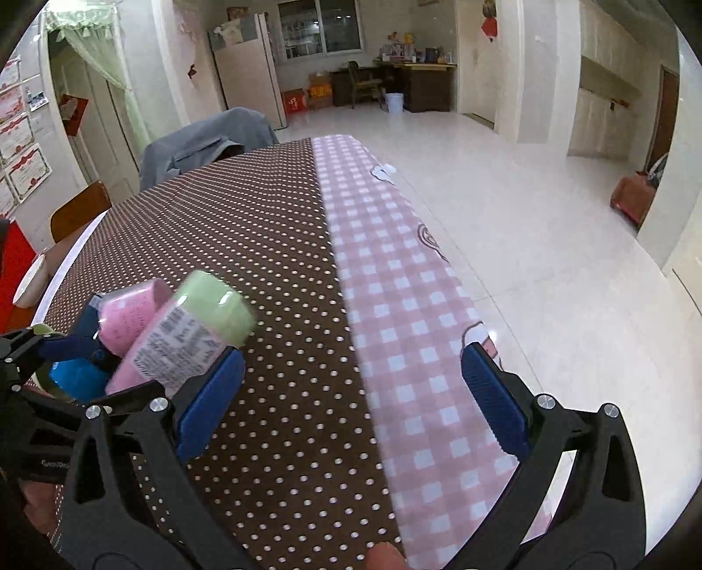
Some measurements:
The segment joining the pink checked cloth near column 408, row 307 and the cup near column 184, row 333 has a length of 16.3 centimeters.
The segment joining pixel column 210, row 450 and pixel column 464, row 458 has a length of 16.8 centimeters.
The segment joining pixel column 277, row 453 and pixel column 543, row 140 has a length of 351.8 centimeters.
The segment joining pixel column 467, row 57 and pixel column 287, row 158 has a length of 361.7 centimeters.
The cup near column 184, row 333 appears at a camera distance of 14.0 centimeters.
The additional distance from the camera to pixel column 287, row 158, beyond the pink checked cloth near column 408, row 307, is 24.1 centimeters.
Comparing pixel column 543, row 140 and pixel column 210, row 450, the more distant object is pixel column 543, row 140.
